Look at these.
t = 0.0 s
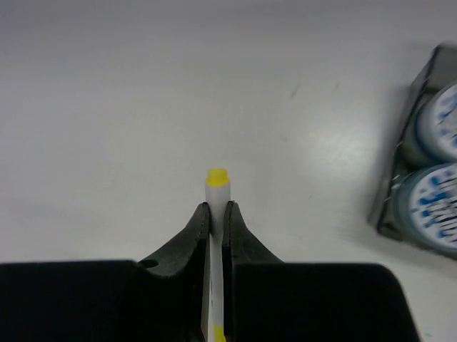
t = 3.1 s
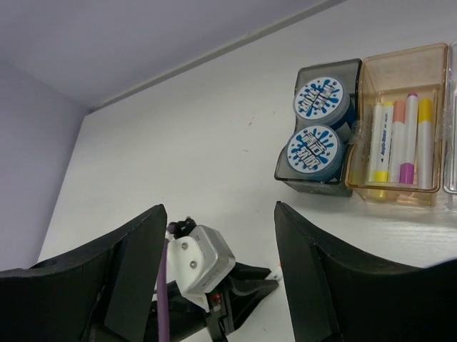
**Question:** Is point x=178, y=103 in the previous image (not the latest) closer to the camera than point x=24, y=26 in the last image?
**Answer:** Yes.

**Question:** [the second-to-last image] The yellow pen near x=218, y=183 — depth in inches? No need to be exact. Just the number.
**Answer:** 5

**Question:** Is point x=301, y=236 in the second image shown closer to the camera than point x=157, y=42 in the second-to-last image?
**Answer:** Yes.

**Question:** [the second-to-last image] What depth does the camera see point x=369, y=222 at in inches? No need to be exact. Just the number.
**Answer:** 11

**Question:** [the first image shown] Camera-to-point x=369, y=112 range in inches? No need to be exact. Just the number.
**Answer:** 11

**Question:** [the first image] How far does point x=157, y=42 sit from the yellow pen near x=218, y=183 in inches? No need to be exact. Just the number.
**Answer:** 11

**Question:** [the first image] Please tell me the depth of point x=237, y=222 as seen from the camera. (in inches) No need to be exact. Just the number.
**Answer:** 4

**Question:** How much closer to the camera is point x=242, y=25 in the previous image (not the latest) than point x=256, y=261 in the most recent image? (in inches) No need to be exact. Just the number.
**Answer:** 2

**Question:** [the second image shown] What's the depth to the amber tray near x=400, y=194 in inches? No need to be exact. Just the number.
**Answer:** 11

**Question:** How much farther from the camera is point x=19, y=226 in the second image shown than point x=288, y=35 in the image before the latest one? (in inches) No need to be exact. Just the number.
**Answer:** 17

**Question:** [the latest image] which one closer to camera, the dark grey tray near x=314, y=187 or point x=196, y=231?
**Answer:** point x=196, y=231

